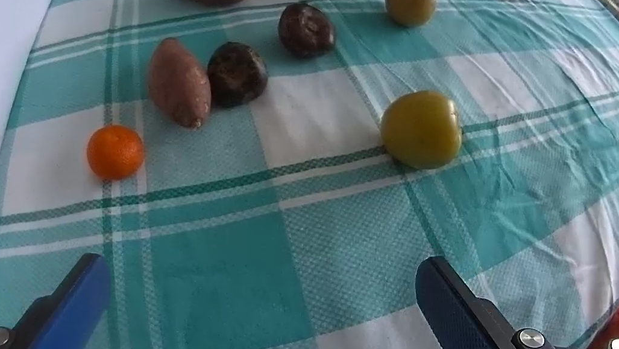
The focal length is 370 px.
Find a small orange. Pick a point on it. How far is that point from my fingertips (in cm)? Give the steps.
Where the fingertips would meet: at (260, 248), depth ≈ 13.1 cm
Small orange: at (115, 151), depth ≈ 20.1 cm
Forward = object depth − fingertip depth = 20.1 − 13.1 = 7.0 cm
Right of the fingertips ≈ -8.3 cm
Down from the fingertips ≈ -3.5 cm
Straight-line distance = √(forward² + right² + down²) = √(7.0² + (-8.3)² + (-3.5)²) = 11.4 cm
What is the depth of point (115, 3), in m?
0.333
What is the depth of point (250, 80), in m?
0.240
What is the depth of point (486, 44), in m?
0.310
